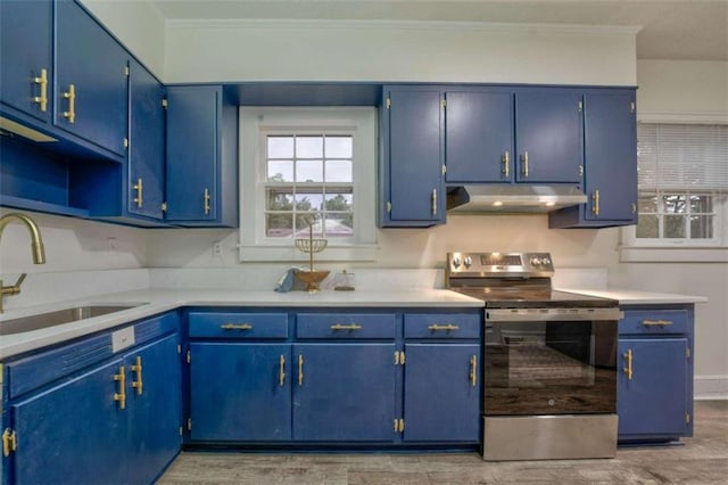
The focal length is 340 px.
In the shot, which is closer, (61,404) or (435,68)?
(61,404)

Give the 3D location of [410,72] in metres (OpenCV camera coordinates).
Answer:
(0.34, -1.25, 2.50)

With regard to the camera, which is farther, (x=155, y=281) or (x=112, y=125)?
(x=155, y=281)

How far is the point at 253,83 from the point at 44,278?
164 centimetres

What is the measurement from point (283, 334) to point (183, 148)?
1.42m

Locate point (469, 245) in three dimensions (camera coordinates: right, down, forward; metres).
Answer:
(0.83, 0.02, 2.69)

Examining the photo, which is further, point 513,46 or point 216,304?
point 513,46

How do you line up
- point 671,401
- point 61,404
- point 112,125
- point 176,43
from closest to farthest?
1. point 61,404
2. point 112,125
3. point 671,401
4. point 176,43

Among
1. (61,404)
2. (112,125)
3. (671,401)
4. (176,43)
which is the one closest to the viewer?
(61,404)

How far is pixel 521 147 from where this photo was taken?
2.35 m

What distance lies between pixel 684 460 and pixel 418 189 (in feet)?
7.45

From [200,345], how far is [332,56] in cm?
216

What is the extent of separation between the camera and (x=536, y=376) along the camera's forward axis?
6.53ft

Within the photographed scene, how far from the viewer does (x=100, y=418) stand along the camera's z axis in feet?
4.43

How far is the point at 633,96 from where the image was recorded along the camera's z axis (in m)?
2.40

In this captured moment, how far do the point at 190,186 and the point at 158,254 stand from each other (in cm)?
72

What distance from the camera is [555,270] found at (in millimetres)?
2678

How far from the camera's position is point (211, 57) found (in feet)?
8.17

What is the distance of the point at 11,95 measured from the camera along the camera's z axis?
1.23m

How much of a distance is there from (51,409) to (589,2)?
3550 mm

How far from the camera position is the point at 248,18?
2453mm

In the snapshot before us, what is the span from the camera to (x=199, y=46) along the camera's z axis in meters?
2.49

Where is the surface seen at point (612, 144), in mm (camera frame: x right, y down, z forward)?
(1745, -691, 2381)
